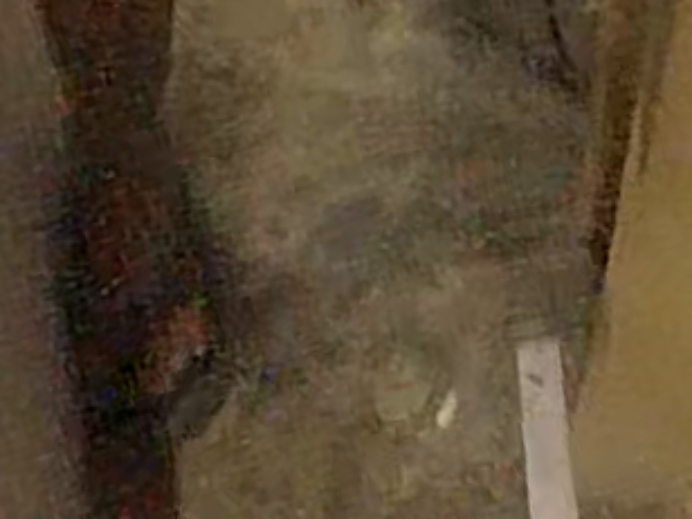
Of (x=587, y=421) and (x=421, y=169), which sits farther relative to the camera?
(x=421, y=169)

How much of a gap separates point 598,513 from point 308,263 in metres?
0.31

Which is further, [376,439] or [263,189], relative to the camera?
[263,189]

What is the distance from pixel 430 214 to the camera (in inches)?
44.57

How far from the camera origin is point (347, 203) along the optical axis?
1.15 metres

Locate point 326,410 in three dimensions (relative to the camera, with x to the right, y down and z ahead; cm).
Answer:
(-1.5, 11.5, 104.7)

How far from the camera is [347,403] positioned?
1.05 meters

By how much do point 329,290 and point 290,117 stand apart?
180mm

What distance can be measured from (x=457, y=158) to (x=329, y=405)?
244 millimetres

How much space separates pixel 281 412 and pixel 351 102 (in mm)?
300

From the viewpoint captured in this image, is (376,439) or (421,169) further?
(421,169)

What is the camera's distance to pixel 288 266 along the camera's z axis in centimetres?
111.6

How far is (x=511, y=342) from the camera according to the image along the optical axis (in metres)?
1.05

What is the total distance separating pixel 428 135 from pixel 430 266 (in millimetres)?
125

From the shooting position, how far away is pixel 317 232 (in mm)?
1136

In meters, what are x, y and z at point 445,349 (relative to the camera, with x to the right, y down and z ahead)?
(0.078, 0.070, 1.069)

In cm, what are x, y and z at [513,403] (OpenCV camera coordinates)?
(12.7, 10.9, 103.6)

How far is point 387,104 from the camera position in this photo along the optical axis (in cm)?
118.5

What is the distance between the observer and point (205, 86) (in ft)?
3.98

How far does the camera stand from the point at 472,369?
1056 mm

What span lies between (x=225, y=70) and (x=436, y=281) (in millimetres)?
286
